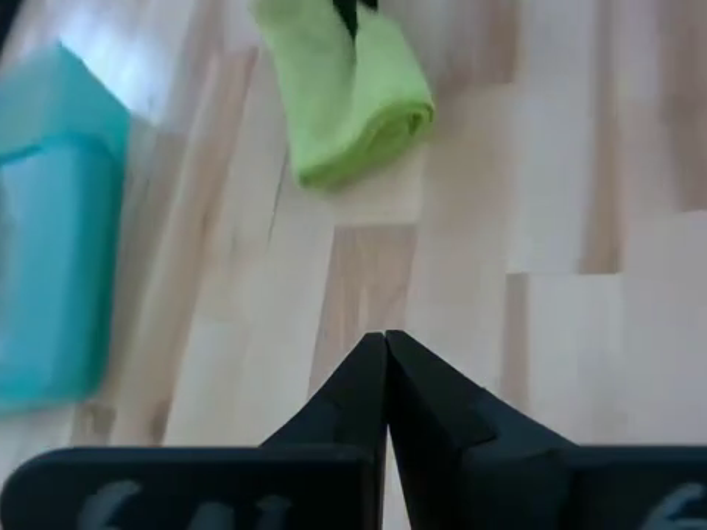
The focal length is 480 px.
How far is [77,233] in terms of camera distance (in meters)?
0.308

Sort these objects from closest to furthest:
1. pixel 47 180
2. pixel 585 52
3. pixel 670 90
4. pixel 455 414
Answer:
1. pixel 455 414
2. pixel 670 90
3. pixel 585 52
4. pixel 47 180

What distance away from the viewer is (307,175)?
26.2cm

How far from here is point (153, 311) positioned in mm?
297

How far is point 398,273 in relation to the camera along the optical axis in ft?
0.767

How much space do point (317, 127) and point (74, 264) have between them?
0.182 metres

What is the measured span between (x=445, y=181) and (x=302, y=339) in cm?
10.7

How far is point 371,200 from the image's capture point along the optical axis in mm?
253

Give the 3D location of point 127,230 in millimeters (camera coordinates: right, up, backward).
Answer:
(-162, 25, -335)

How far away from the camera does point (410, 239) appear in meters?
0.237

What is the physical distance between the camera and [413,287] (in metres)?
0.228

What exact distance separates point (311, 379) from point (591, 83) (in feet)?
0.630

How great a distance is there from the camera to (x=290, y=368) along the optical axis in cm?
24.2

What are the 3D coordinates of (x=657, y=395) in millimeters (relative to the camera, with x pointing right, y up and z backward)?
(110, -47, -175)

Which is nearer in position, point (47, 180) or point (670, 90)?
point (670, 90)

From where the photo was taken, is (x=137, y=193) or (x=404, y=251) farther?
(x=137, y=193)

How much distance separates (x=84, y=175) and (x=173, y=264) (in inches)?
3.73

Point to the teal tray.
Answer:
(25, 265)
